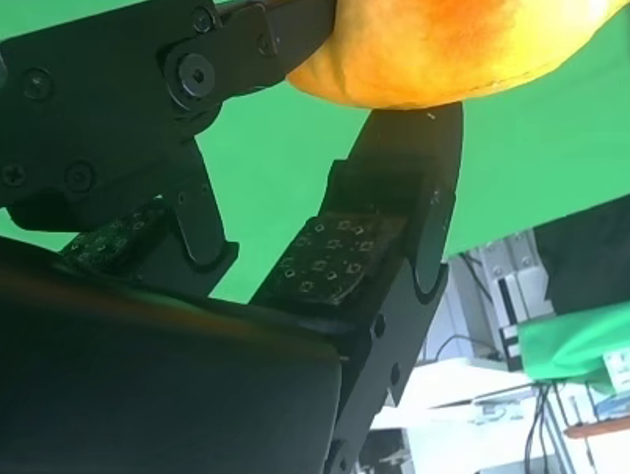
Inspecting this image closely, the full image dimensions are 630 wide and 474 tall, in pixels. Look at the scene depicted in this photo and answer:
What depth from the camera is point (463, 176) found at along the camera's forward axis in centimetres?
42.1

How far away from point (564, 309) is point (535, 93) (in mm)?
559

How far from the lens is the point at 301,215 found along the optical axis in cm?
44.3

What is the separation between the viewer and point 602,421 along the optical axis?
34.85 inches

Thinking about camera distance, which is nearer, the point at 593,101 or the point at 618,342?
the point at 593,101

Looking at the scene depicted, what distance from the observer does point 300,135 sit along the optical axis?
342mm

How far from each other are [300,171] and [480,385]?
0.879 metres

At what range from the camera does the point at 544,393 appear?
1.047m

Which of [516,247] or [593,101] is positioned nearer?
[593,101]

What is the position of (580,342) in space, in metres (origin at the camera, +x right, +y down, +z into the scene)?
(0.350, 0.139, 0.796)

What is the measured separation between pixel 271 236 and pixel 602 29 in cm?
27.1

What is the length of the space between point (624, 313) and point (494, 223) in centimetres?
36.7

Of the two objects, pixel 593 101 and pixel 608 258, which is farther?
pixel 608 258

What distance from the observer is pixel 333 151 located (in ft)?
1.194

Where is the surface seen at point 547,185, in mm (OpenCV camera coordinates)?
(179, -39, 457)

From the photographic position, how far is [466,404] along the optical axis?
134.3 cm

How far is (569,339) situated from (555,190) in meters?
0.399

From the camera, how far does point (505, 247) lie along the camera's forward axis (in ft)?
2.910

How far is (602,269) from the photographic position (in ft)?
2.630

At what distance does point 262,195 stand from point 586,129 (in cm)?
21.7

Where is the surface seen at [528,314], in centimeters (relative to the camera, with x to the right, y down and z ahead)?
(30.1, 10.8, 85.0)
